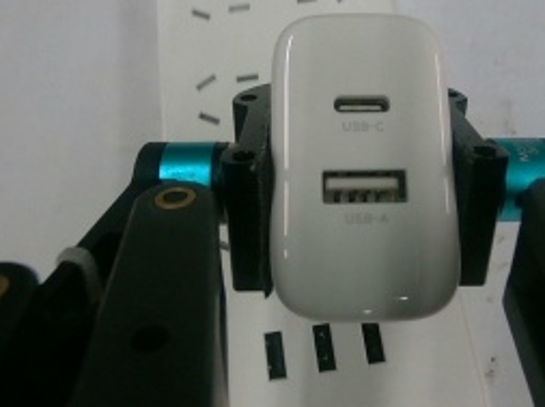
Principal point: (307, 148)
(1) camera frame is x right, y up, z backward. where is the white charger, in cm?
Solution: (1.0, -1.3, -8.8)
